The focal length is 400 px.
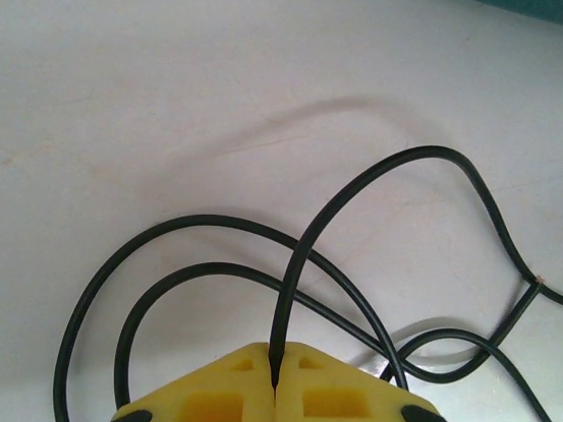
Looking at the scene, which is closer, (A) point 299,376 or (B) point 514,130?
(A) point 299,376

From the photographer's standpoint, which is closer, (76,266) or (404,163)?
(76,266)

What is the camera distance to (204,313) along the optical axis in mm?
119

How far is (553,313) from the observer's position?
0.480 ft

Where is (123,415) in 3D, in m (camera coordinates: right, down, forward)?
(-0.025, 0.032, 0.061)

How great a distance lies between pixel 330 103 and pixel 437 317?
0.080 meters

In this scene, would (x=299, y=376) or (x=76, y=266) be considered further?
(x=76, y=266)

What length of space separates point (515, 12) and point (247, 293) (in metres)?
0.129

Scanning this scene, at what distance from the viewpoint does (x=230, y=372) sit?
0.076m

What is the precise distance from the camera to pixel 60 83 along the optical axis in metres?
0.107

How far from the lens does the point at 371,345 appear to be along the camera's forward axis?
12.8 cm

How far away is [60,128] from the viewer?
108 millimetres

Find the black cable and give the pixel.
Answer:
(351, 192)

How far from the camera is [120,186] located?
0.367 feet

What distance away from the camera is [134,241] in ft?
0.366

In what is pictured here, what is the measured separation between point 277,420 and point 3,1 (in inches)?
4.77

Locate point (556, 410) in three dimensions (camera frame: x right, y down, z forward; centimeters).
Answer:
(10.2, 7.4, 14.9)

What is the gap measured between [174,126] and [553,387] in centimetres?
16.2
